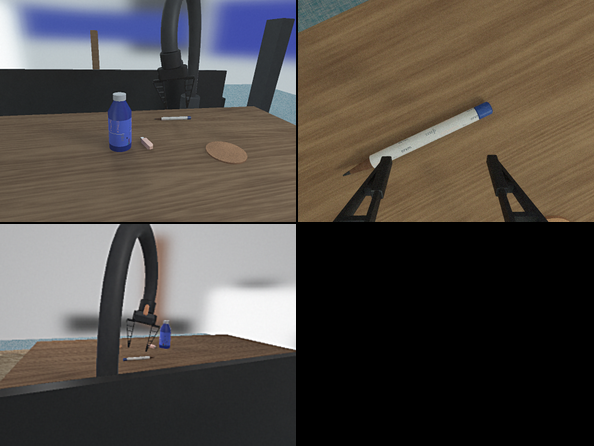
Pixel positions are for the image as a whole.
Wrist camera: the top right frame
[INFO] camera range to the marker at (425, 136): 17.0 cm
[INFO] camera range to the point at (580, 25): 17.7 cm
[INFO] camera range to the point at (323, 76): 14.8 cm
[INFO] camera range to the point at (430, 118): 17.7 cm
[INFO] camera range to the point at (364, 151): 17.4 cm
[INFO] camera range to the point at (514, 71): 17.9 cm
